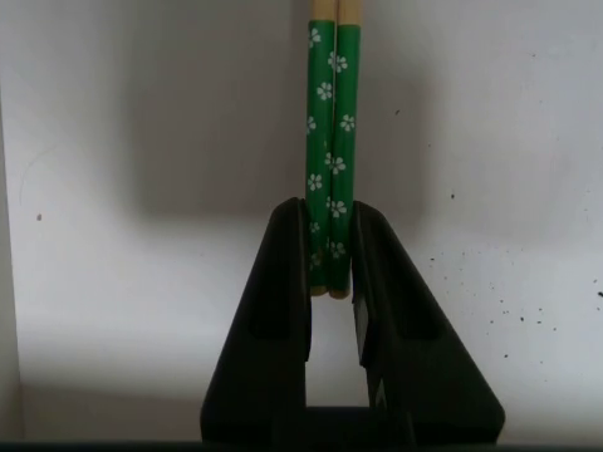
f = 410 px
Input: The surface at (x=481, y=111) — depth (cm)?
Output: I'd estimate 13.4 cm.
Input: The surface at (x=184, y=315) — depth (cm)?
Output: I'd estimate 15.7 cm.
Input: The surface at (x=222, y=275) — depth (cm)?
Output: I'd estimate 15.5 cm.
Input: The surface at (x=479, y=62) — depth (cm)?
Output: I'd estimate 12.9 cm.
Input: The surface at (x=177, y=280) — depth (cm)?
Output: I'd estimate 15.3 cm.
